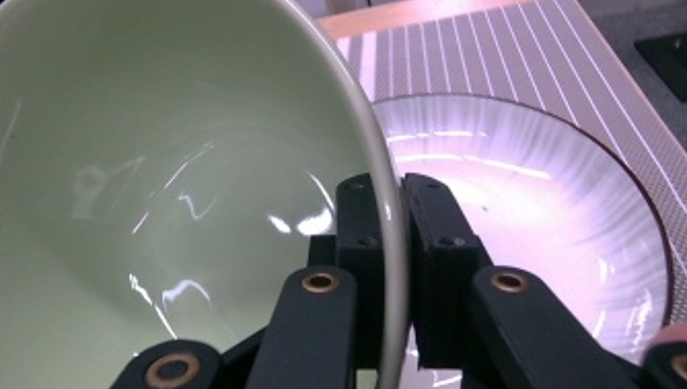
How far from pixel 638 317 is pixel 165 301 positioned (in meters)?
0.16

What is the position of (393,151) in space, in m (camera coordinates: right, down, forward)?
(0.027, -0.023, 0.239)

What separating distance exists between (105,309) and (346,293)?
137 millimetres

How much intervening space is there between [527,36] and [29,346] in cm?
32.6

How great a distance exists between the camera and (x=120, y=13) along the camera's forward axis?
12.7 centimetres

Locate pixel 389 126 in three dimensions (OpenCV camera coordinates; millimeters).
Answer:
(25, -37, 240)

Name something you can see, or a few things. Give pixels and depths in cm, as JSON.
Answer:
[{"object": "plate", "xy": [558, 208], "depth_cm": 19.3}]

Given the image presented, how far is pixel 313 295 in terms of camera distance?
6.8 centimetres

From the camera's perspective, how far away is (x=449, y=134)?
232 mm

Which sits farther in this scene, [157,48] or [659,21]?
[659,21]

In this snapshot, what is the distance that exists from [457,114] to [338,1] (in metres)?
1.49

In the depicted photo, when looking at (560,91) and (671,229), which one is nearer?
(671,229)

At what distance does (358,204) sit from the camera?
0.09 metres

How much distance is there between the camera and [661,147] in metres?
0.21

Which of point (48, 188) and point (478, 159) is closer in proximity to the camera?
point (48, 188)

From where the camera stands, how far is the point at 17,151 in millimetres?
153

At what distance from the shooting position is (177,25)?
0.13m

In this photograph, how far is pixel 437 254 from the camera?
0.239ft
